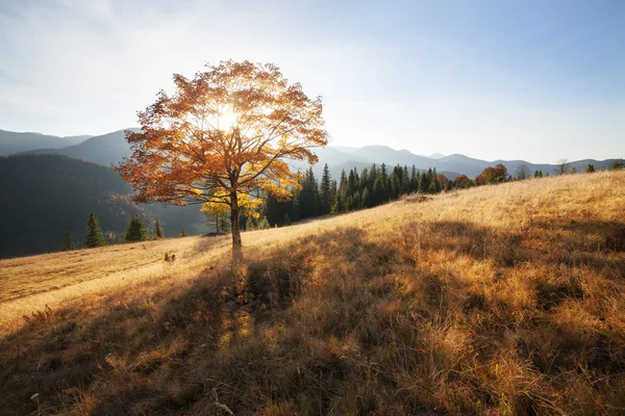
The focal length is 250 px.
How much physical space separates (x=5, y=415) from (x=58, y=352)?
1865 mm

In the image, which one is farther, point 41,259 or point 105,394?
point 41,259

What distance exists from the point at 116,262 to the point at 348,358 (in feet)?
95.4

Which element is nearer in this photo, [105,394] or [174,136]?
[105,394]

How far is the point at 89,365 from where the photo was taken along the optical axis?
15.9 feet

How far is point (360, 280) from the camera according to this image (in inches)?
199

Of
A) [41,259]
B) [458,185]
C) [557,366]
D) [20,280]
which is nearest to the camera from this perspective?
[557,366]

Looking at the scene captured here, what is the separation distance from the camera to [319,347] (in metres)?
3.46

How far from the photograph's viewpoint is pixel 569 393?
225 cm

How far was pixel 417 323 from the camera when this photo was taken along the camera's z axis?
351 cm

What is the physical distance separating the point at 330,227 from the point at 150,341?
29.5 ft

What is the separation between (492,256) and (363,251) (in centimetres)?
283

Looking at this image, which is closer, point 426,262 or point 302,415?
point 302,415

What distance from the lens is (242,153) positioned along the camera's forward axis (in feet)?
34.9

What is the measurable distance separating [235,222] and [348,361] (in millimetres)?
10619

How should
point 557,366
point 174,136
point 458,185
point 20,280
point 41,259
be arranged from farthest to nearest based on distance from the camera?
point 458,185 → point 41,259 → point 20,280 → point 174,136 → point 557,366

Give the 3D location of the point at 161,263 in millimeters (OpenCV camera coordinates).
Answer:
(-11974, 4433, 19703)

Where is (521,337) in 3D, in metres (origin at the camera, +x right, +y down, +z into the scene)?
(2.46, 1.53, 2.92)

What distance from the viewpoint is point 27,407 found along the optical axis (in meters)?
4.12

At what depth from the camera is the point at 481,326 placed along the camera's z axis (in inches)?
128

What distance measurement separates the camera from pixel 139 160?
389 inches

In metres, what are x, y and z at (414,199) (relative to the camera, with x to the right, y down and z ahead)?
(7.99, -0.70, 19.48)

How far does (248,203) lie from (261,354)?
12.8 metres
